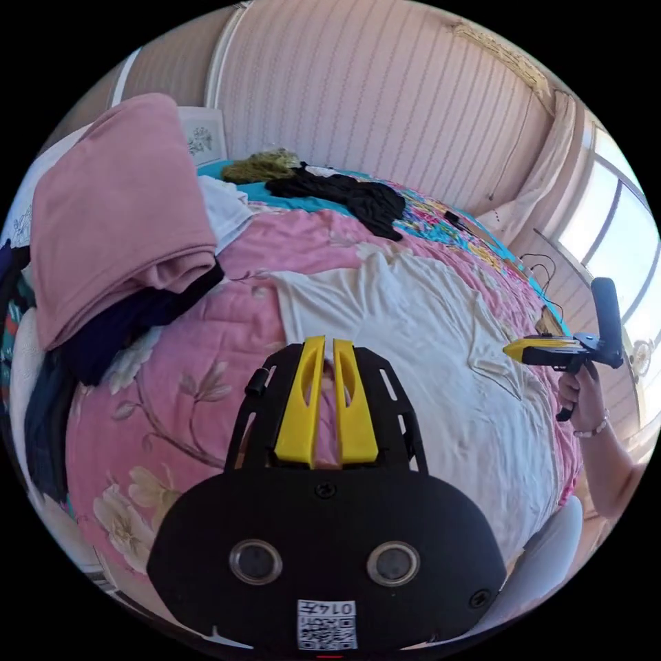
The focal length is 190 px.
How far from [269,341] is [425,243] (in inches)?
20.56

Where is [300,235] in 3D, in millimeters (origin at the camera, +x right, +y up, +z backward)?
(-59, 192, -335)

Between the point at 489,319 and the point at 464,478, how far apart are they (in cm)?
33.9

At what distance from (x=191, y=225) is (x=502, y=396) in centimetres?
44.0

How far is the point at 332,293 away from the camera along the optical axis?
0.259 meters

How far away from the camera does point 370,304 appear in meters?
0.262

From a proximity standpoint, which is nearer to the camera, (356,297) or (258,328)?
(258,328)

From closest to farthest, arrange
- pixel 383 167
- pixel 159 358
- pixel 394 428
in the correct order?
pixel 394 428
pixel 159 358
pixel 383 167

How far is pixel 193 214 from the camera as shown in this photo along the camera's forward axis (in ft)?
0.380

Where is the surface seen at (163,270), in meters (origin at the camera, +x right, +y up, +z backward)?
(-0.139, 0.055, -0.118)

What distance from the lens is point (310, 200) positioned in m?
0.504

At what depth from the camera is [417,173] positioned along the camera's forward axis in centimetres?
103.6

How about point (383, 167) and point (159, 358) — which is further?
point (383, 167)

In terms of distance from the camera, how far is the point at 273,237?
0.315 metres

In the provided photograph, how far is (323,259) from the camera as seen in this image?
1.004ft

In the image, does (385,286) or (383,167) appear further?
(383,167)

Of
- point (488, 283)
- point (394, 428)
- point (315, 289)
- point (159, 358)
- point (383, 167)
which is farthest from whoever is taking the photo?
point (383, 167)

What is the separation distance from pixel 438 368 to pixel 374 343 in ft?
0.320

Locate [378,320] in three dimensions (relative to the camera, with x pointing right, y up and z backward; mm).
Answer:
(62, 22, -253)

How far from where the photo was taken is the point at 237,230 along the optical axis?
0.804 feet

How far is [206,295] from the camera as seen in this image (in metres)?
0.223

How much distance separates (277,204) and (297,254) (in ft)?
0.903

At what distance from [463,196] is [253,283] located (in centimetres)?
181.3
